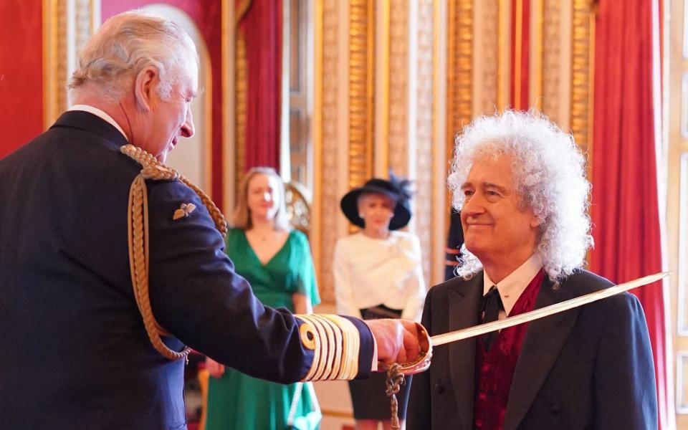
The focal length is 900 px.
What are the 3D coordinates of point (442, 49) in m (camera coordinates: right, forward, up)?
(0.70, 6.44, 1.18)

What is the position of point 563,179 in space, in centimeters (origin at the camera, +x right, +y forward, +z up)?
(59, 244, 10)

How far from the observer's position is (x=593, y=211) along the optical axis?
595 cm

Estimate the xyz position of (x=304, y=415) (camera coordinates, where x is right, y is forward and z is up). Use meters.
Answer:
(-0.24, 5.46, -1.22)

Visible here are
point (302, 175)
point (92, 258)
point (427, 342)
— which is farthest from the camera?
point (302, 175)

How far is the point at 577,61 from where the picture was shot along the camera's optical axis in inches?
243

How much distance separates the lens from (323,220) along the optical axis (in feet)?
21.9

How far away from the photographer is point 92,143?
1.95 metres

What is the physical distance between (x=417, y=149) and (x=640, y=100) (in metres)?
1.55

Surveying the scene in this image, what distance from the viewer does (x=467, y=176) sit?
249 cm

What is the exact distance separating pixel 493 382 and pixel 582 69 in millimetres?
4305

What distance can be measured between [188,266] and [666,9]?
4995 mm

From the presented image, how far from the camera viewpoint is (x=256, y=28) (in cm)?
752

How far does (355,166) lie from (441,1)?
133 cm

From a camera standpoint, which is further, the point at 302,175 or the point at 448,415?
the point at 302,175

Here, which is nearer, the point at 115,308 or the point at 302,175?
the point at 115,308

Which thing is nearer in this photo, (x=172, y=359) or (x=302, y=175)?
(x=172, y=359)

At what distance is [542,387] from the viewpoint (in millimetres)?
2195

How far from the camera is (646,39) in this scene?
5.72m

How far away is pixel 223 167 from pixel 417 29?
2179 mm

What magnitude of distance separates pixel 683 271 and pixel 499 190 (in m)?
4.20

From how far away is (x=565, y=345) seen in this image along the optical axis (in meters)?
2.22

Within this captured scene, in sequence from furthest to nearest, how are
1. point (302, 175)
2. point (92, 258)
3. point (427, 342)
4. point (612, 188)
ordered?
point (302, 175) → point (612, 188) → point (427, 342) → point (92, 258)
